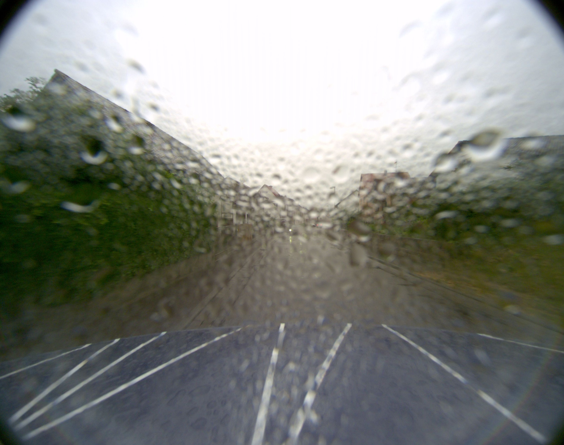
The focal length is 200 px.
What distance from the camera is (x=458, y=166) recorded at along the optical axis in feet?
54.9

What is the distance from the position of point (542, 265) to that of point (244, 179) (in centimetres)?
2757

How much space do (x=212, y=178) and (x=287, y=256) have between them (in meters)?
8.43

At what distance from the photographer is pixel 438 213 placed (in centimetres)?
703

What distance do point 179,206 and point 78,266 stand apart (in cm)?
312

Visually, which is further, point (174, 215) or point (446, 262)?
point (446, 262)

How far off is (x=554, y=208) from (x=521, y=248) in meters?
1.95

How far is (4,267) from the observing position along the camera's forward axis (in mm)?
2545

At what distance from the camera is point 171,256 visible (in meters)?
4.88

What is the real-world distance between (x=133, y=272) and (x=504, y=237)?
10.2 m

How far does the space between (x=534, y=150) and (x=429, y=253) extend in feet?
38.7

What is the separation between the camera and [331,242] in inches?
714

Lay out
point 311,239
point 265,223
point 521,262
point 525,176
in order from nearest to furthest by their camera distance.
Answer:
1. point 521,262
2. point 525,176
3. point 311,239
4. point 265,223

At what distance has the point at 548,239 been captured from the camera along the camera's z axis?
6.05 meters

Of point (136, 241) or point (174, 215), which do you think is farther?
point (174, 215)

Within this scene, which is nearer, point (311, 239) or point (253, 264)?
point (253, 264)

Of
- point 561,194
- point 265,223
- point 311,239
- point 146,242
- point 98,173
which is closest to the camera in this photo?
point 98,173

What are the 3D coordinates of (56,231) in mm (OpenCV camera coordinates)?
(-2938, 82, 2567)

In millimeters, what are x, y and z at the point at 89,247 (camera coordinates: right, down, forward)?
(-2796, 329, 2866)

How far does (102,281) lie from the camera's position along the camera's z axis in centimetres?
311

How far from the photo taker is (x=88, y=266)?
2.86 m

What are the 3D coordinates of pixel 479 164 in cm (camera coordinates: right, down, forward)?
(1447, -444, 1460)

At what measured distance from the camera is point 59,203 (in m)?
2.99
